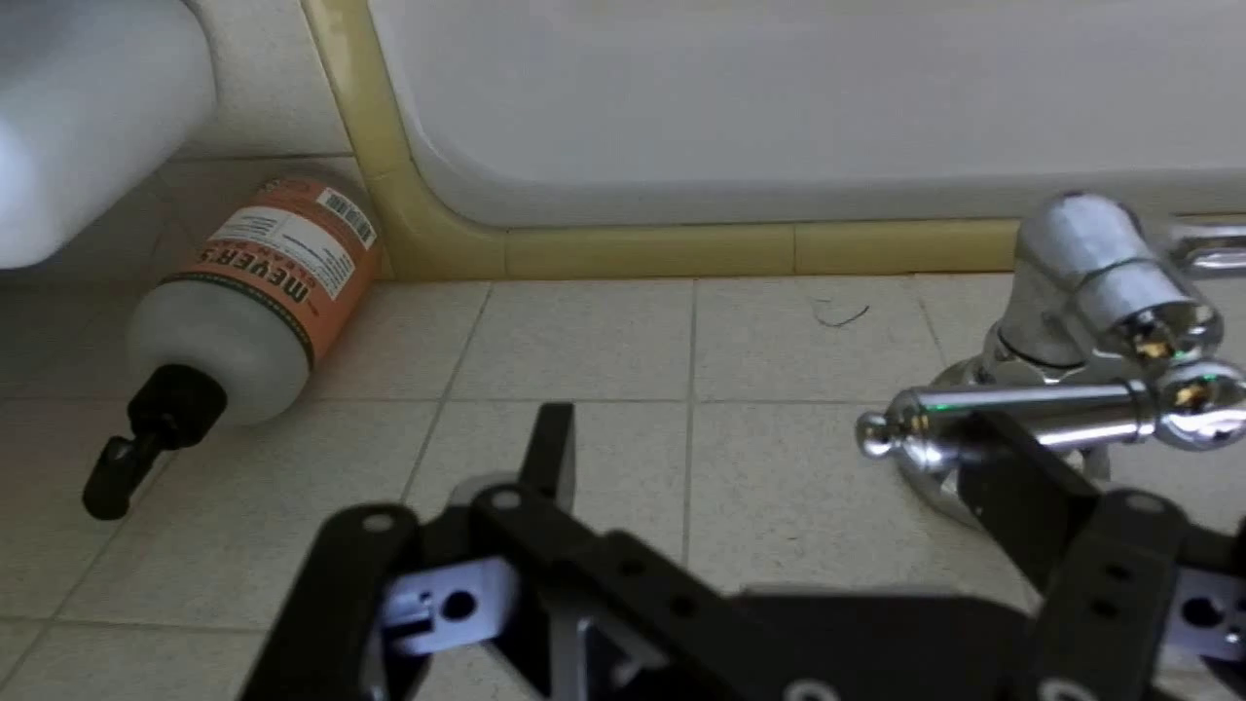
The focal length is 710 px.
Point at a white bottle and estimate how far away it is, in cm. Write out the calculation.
Pixel: (236, 324)
Endpoints: (158, 285), (277, 413)
Apparent span = sqrt((277 - 158)^2 + (413 - 285)^2) = 175 px
Real span: about 6.5 cm
Depth = focal length * real span / apparent span = 710 * 6.5 / 175 = 26.4 cm
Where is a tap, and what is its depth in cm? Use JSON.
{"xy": [1096, 361], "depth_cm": 17.9}
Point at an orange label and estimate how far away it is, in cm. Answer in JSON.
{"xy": [292, 254], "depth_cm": 30.1}
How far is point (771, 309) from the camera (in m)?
0.348
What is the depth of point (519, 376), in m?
0.324
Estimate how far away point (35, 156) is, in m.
0.232
